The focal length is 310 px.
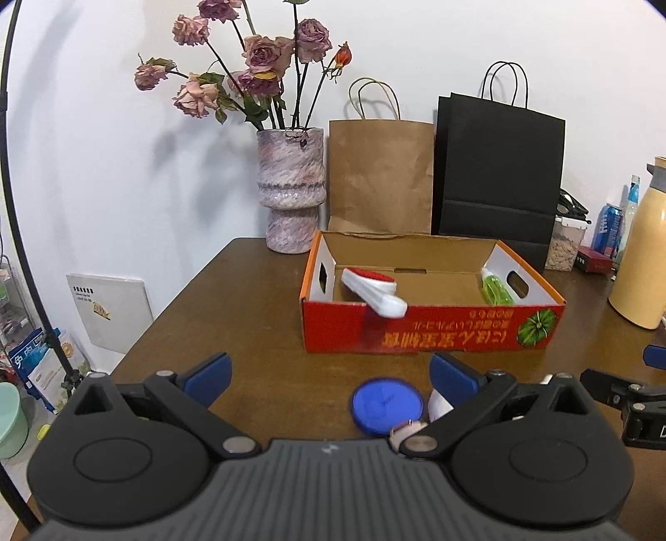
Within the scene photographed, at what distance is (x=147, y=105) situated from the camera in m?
0.598

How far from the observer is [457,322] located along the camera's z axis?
12.82 inches

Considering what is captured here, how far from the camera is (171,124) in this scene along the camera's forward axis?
0.622 m

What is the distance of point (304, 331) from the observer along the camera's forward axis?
34.0cm

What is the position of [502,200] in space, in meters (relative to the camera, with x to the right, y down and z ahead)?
(0.329, -0.148, 0.519)

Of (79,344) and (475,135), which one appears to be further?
(79,344)

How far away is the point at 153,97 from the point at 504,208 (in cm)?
84.5

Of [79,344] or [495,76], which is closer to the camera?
[495,76]

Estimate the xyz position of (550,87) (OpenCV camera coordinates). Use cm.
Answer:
(51.1, -44.4, 48.4)

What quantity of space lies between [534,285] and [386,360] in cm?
25.4

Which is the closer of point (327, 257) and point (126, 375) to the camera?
point (126, 375)

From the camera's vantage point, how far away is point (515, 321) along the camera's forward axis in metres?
0.324

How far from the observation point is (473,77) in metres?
0.512

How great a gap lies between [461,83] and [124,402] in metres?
0.721

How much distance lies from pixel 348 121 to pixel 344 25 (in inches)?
9.09

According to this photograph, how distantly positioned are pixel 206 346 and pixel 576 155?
2.873ft

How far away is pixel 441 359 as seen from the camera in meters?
0.128

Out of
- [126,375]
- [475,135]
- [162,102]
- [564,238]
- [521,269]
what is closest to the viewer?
[126,375]

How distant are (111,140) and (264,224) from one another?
20.70 inches

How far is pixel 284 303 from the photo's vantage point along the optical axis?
45.3cm

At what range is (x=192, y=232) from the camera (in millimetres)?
746

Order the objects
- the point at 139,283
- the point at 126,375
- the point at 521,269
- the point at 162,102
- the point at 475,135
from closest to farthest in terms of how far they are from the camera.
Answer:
the point at 126,375 < the point at 521,269 < the point at 475,135 < the point at 162,102 < the point at 139,283

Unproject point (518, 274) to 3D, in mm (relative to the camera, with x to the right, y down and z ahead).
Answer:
(300, -6, 435)
